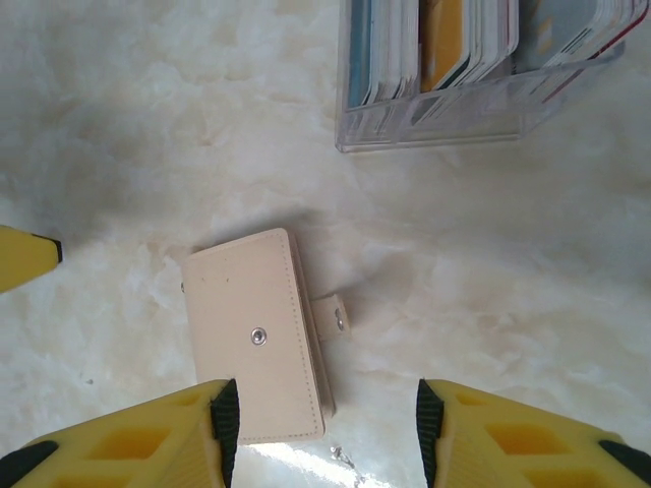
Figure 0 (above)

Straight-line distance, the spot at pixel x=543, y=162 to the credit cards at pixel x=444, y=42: 0.079m.
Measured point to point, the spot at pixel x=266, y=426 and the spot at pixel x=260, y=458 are 0.036m apart.
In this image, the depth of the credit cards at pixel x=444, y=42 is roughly 0.152m.
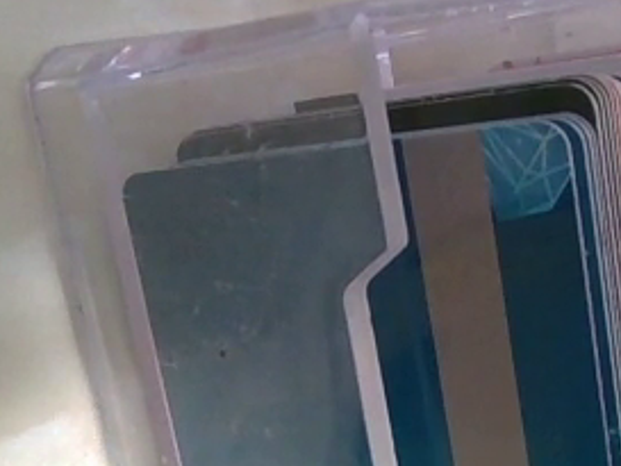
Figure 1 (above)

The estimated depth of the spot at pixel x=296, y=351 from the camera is 0.101m.
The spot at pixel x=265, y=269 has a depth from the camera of 0.101m.
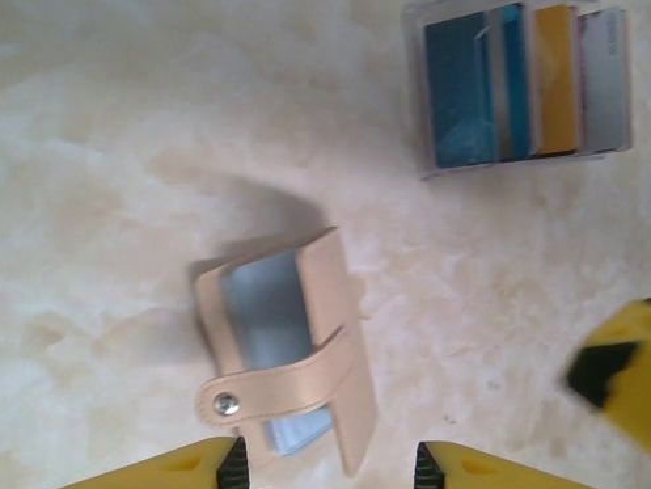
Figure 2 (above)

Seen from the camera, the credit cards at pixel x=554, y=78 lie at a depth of 0.315m.
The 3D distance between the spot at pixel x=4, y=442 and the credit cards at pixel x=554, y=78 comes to 0.338m.
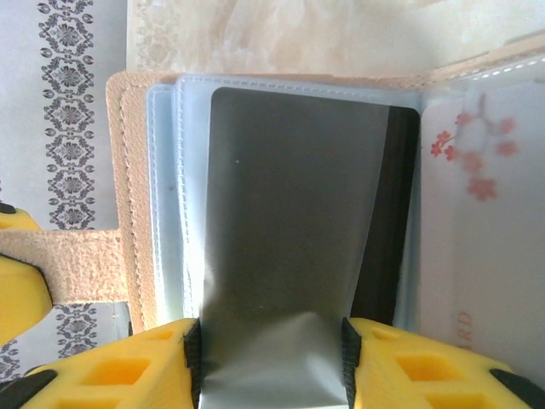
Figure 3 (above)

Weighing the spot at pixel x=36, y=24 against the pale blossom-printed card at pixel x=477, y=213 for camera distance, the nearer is the pale blossom-printed card at pixel x=477, y=213.
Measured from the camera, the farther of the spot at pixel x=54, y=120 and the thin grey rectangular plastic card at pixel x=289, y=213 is the spot at pixel x=54, y=120.
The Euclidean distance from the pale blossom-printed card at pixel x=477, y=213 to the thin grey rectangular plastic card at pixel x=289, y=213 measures 0.046m.
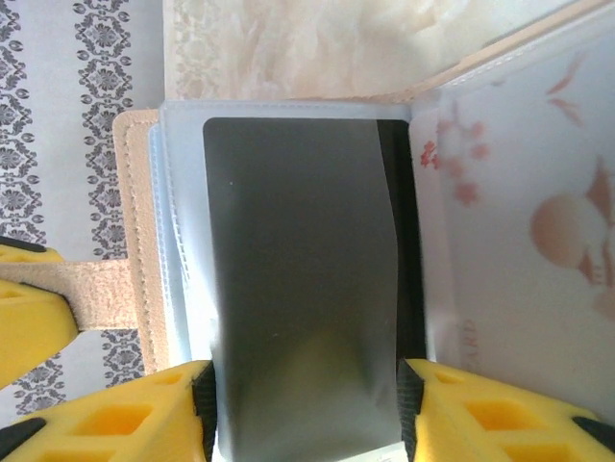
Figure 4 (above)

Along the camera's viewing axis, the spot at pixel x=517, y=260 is 0.083m out.
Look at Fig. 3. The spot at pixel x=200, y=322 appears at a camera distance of 0.085m.
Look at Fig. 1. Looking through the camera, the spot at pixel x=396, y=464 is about 0.098m away.
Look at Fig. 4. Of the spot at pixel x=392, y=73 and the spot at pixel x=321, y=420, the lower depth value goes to the spot at pixel x=321, y=420.
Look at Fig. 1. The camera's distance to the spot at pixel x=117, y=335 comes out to 0.121m.
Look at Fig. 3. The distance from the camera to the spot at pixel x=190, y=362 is 0.083m.
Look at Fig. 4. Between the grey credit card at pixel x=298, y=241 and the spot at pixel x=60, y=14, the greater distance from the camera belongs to the spot at pixel x=60, y=14.
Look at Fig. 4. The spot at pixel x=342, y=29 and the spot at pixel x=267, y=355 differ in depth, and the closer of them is the spot at pixel x=267, y=355.
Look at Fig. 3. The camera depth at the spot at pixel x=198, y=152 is 0.079m.
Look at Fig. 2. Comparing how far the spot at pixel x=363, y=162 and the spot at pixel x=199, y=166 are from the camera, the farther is the spot at pixel x=363, y=162.
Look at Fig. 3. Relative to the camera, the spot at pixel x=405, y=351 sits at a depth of 0.070m.
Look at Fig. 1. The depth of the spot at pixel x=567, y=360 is 0.088m.
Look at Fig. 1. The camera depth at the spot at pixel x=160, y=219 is 0.110m.
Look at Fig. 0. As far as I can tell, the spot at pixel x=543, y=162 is 0.189m from the camera.
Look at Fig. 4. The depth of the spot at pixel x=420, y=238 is 0.103m.
